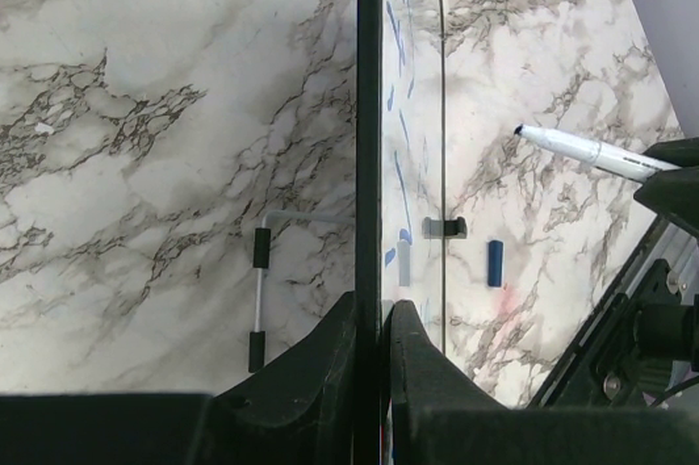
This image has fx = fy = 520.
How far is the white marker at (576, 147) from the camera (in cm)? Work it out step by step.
True span ≈ 5.2 cm
Edges: (517, 129), (655, 173)
Span in pixels = √((655 − 517)² + (173 − 129)²) = 145 px
Distance from the camera = focal length × true span / span in pixels = 520 × 5.2 / 145 = 18.6 cm
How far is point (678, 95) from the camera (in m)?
0.712
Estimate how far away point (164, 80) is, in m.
0.314
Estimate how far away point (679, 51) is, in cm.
67.8
